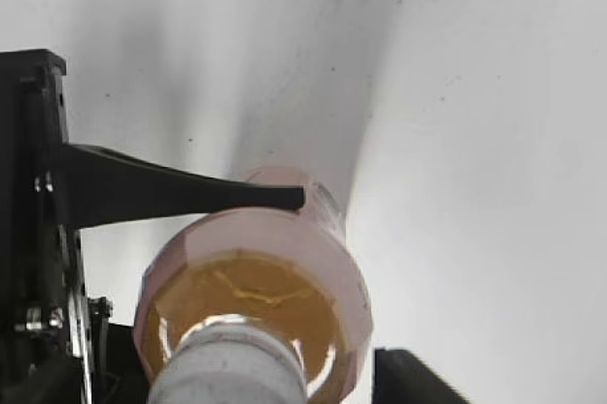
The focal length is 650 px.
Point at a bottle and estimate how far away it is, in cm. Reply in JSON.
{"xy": [253, 323], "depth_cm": 13.7}
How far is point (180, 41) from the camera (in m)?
0.315
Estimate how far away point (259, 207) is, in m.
0.176
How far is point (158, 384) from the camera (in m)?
0.119
